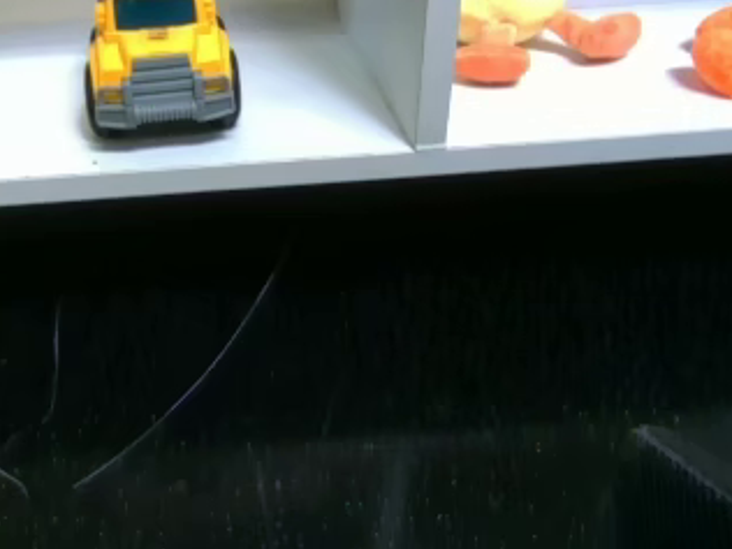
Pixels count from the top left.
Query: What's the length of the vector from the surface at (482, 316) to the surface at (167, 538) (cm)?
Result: The surface at (482, 316) and the surface at (167, 538) sit about 18 centimeters from each other.
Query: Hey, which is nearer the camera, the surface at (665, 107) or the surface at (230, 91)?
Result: Of the surface at (665, 107) and the surface at (230, 91), nearest the camera position is the surface at (230, 91).
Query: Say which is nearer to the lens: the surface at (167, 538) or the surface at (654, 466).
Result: Between the surface at (167, 538) and the surface at (654, 466), the one that comes first in depth is the surface at (654, 466).
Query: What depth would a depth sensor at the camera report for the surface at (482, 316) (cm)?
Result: From the viewpoint of this photo, the surface at (482, 316) is 38 centimeters away.
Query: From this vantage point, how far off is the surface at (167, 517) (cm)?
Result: The scene depth at the surface at (167, 517) is 27 centimeters.
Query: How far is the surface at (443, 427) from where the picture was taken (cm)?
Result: Seen from the camera, the surface at (443, 427) lies at a depth of 32 centimeters.
